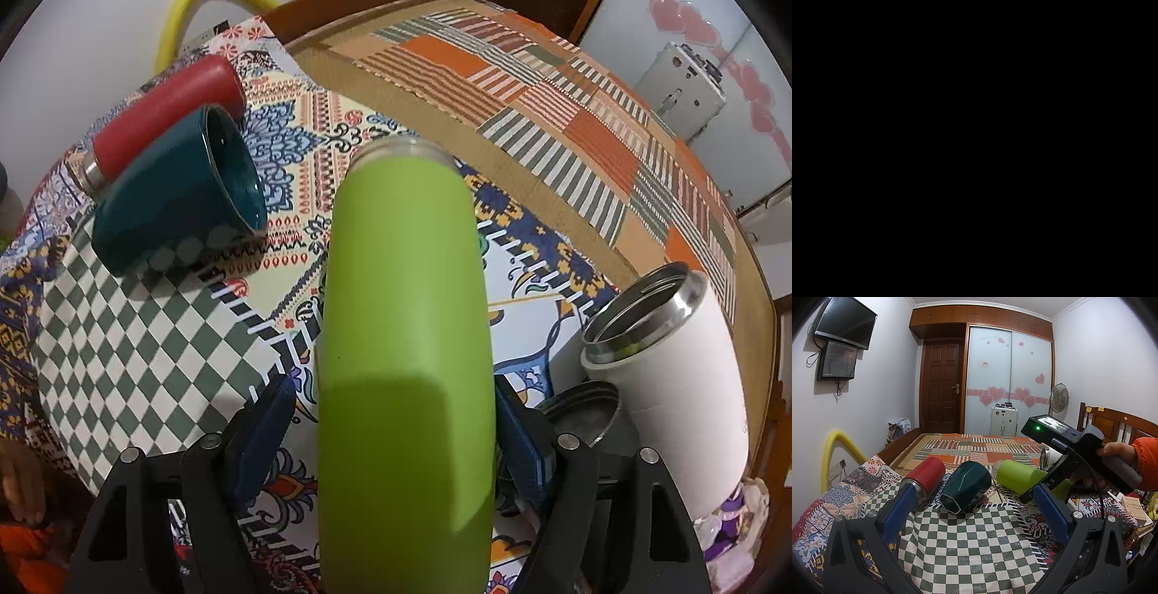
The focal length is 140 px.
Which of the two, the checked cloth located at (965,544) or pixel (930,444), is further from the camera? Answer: pixel (930,444)
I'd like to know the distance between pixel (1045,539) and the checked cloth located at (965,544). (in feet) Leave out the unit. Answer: 0.4
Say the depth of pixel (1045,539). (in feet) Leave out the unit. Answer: 0.5
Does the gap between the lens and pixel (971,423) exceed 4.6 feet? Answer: yes
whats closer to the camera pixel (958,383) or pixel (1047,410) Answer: pixel (1047,410)
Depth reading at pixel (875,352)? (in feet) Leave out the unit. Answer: 3.4
